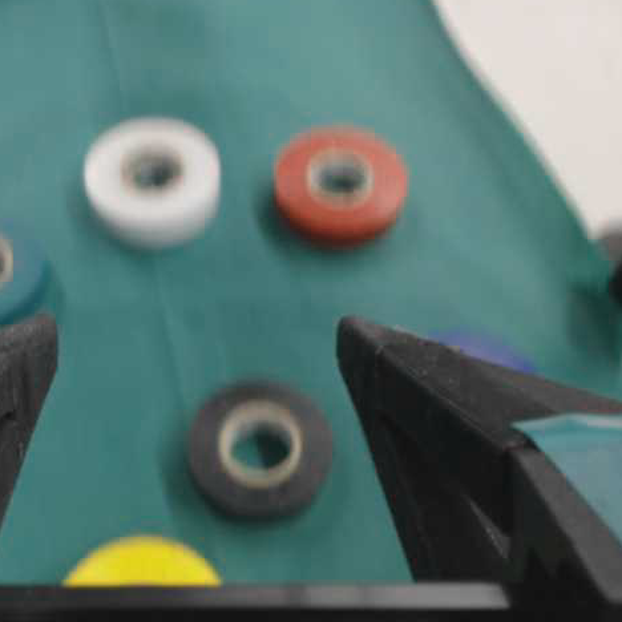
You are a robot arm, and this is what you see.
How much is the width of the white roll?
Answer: 74 millimeters
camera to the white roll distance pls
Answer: 487 millimeters
